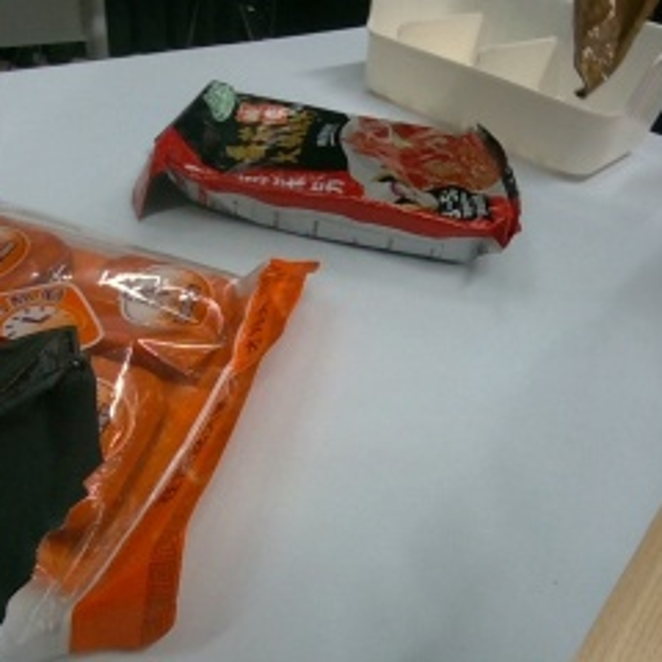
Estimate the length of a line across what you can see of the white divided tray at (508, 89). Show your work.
True size: about 23.2 cm
Edge pixels: (370, 36), (661, 111)
Apparent size = sqrt((661 - 370)^2 + (111 - 36)^2) = 301 px
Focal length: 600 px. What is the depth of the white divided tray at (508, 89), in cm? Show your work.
Distance = focal length * true size / apparent size = 600 * 23.2 / 301 = 46.2 cm
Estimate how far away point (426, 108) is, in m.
0.49
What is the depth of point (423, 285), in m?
0.30
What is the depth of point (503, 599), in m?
0.18
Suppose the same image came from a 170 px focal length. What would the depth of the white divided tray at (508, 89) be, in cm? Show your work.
Distance = focal length * true size / apparent size = 170 * 23.2 / 301 = 13.1 cm
